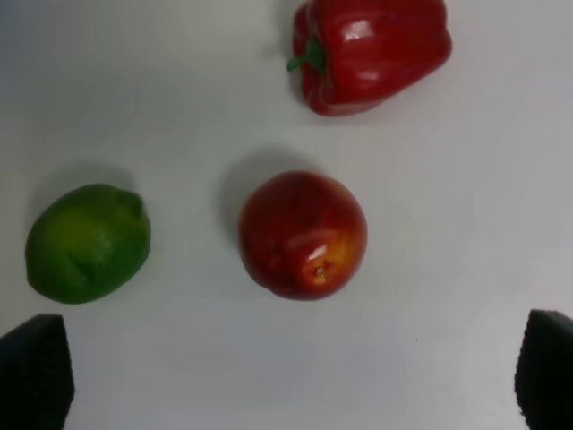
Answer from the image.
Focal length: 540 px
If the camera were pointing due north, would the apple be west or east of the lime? east
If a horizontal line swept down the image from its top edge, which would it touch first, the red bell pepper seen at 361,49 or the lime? the red bell pepper
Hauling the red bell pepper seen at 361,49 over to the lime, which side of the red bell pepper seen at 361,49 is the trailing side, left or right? right
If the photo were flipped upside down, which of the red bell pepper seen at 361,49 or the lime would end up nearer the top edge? the lime
